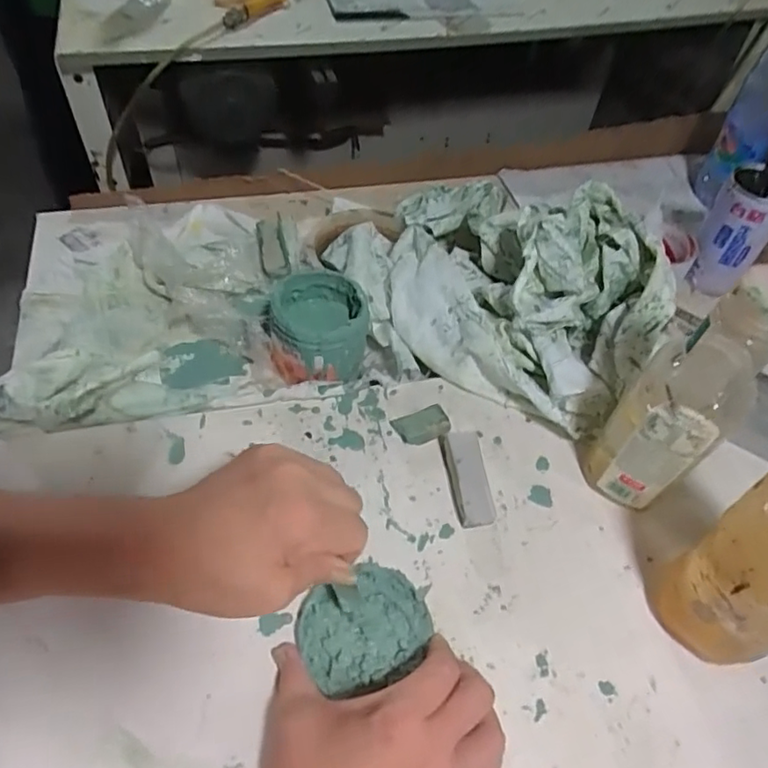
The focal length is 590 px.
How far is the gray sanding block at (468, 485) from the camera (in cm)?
44.4
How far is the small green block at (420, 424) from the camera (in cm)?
47.5
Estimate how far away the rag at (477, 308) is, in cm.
52.1
